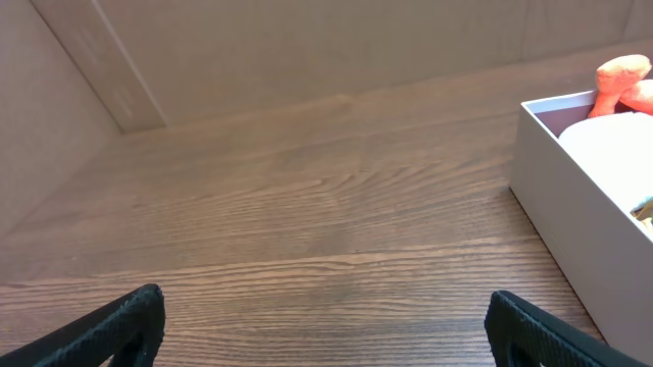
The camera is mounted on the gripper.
<question>When you look at this photo, can you tell me which of the two, point (206, 330) or point (560, 149), is positioned farther away from the camera that took it?</question>
<answer>Of the two, point (206, 330) and point (560, 149), the farther is point (206, 330).</answer>
<question>what depth is point (309, 254) at
Give it in centimeters. Roughly is fine.</question>
<answer>From the lens, point (309, 254) is about 32 centimeters away.</answer>
<question>how far away is point (579, 190) from the camera in this shot
Give it in centimeters. Roughly is fine.</question>
<answer>Point (579, 190) sits 21 centimeters from the camera.</answer>
<question>Find out if point (405, 318) is farther than 10 centimeters from the camera
True or false?</question>
<answer>true</answer>
<question>is point (256, 225) behind point (216, 336) depth-wise
True or false?</question>
<answer>true</answer>
<question>Distance from point (579, 190) to point (560, 149)? Give it in centimeters. Roughly is fine.</question>
<answer>The actual distance between point (560, 149) and point (579, 190) is close to 3 centimeters.</answer>
